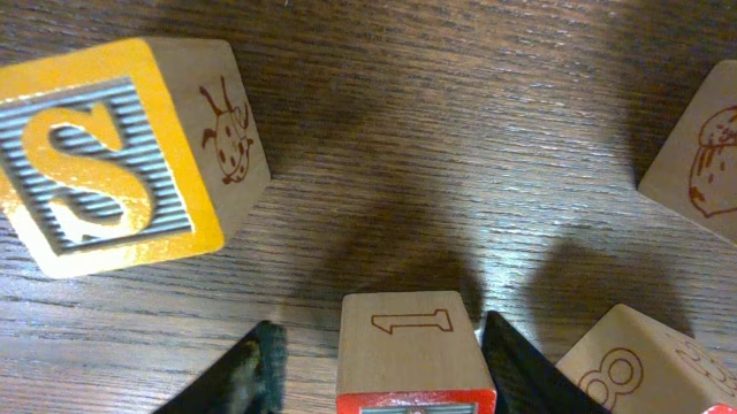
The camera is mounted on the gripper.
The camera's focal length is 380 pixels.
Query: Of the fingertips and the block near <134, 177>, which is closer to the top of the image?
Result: The block near <134, 177> is closer to the top edge than the fingertips.
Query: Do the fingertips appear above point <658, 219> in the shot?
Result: No.
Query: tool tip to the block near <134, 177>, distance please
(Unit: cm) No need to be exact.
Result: That's about 7 cm.
